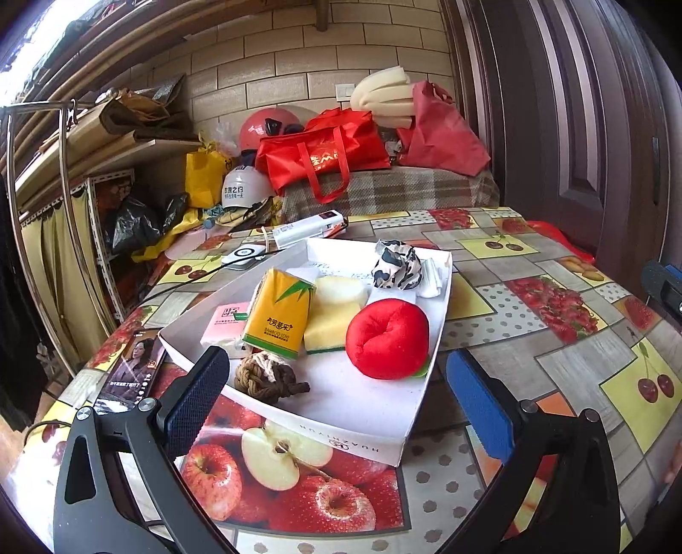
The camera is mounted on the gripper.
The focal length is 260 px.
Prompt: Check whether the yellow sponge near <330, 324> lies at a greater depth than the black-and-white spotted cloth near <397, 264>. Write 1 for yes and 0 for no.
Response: 0

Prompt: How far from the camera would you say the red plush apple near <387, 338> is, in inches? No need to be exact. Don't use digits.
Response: seven inches

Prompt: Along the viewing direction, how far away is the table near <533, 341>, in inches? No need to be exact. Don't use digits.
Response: nine inches

